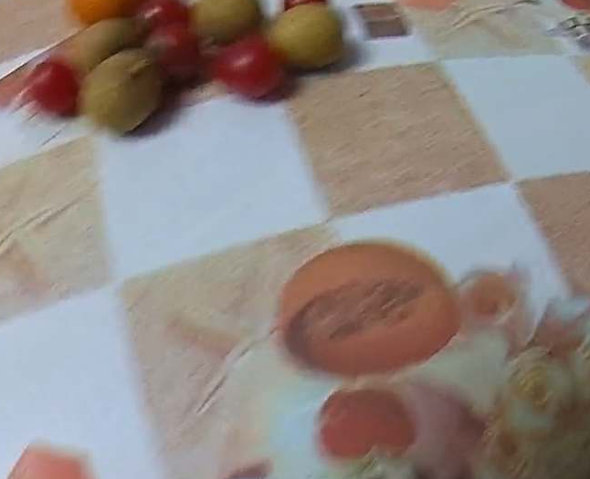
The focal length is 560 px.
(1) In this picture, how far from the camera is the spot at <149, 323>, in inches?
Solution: 6.1 in or so.
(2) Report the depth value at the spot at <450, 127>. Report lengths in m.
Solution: Somewhere near 0.196 m.
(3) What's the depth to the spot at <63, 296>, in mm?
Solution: I'd say 159 mm.
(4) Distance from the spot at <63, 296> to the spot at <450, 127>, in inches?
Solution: 5.5 in or so.
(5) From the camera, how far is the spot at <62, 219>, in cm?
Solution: It's 17.4 cm away.
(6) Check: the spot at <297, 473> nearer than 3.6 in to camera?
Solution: no
